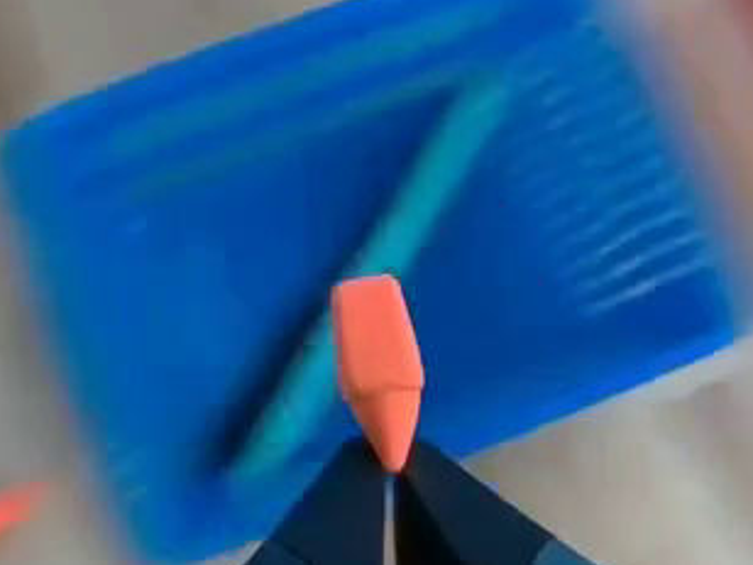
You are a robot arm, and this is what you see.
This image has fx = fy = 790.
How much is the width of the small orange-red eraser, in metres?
0.011
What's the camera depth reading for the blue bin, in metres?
0.238
